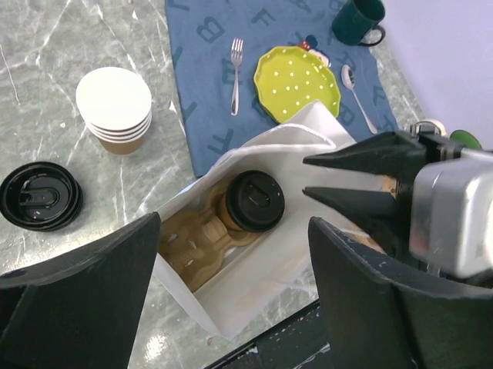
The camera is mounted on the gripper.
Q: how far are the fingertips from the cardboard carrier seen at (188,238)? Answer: 33.6 cm
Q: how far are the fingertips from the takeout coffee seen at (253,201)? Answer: 25.9 cm
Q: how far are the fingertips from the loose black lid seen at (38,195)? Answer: 36.7 cm
